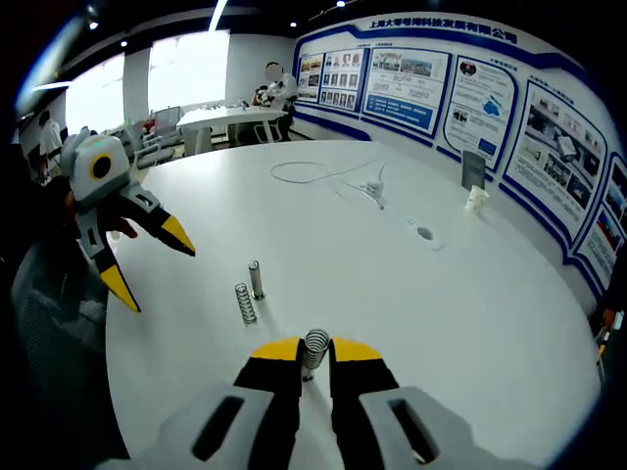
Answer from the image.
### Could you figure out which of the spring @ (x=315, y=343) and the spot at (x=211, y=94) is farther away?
spot at (x=211, y=94)

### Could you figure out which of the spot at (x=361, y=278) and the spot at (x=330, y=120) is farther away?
spot at (x=330, y=120)

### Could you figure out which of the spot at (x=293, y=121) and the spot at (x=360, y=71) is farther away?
spot at (x=293, y=121)

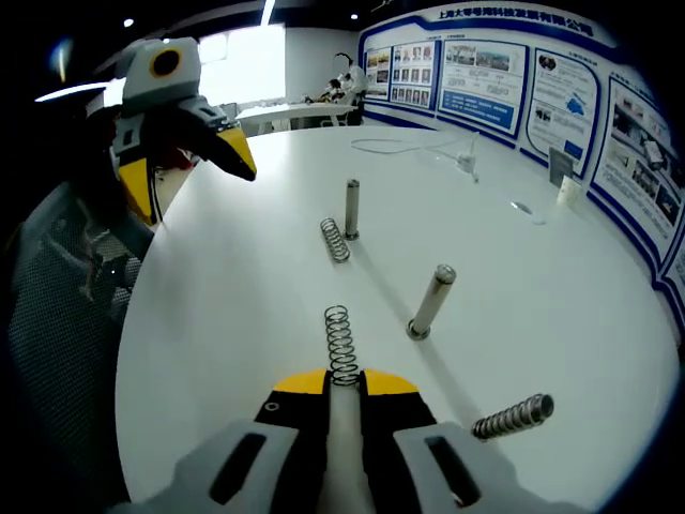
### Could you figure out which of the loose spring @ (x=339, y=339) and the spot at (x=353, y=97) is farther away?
spot at (x=353, y=97)

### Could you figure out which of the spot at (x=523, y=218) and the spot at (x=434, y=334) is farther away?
spot at (x=523, y=218)

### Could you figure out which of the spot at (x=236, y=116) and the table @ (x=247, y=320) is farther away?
spot at (x=236, y=116)

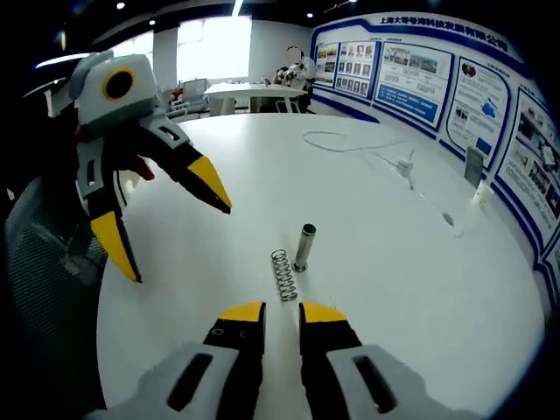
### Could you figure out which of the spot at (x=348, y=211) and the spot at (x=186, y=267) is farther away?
spot at (x=348, y=211)

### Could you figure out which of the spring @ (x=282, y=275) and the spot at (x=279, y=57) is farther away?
spot at (x=279, y=57)

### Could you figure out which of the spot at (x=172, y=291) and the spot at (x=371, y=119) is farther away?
spot at (x=371, y=119)

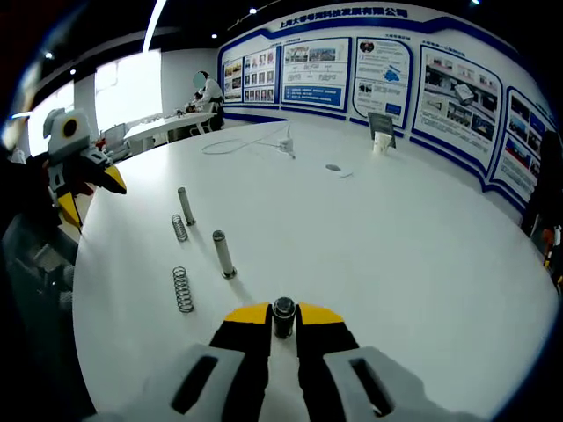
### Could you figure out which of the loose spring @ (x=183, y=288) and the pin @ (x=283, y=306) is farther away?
loose spring

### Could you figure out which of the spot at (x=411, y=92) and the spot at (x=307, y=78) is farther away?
spot at (x=307, y=78)

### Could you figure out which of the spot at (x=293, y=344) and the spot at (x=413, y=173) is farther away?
spot at (x=413, y=173)

